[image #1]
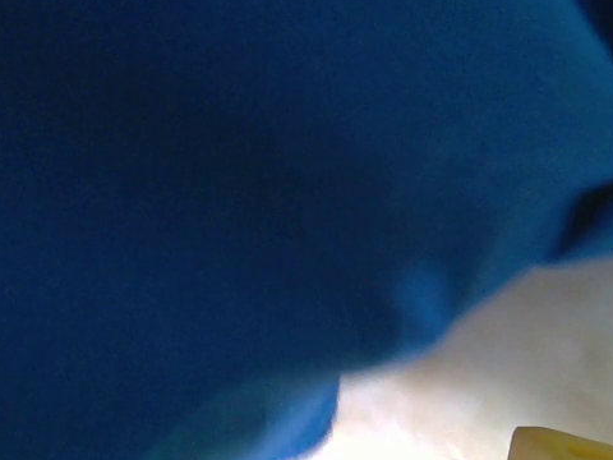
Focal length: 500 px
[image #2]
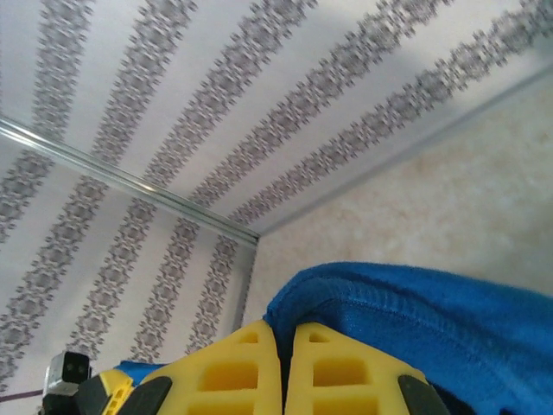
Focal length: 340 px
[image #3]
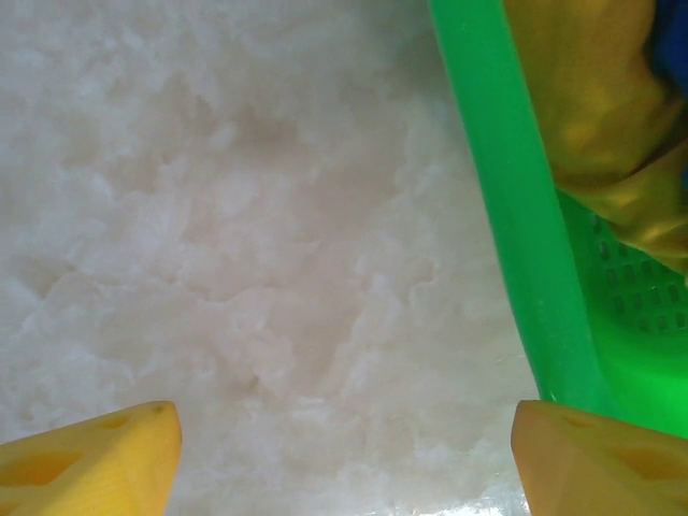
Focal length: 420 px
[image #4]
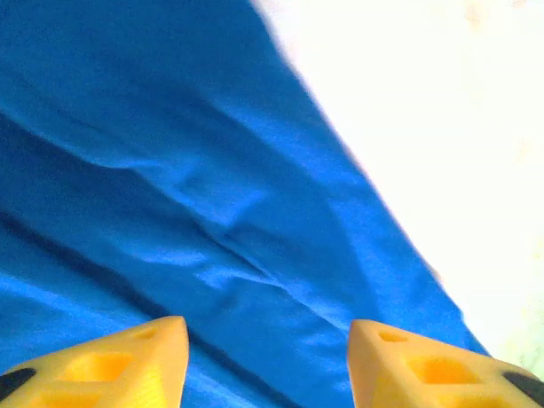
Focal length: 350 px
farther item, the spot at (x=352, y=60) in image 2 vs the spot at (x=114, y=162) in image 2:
spot at (x=114, y=162) in image 2
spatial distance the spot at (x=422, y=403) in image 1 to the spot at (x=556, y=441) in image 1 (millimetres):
59
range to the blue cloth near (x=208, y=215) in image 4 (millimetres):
146
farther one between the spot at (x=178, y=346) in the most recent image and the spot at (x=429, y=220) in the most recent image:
spot at (x=429, y=220) in the most recent image
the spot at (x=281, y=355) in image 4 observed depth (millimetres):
186
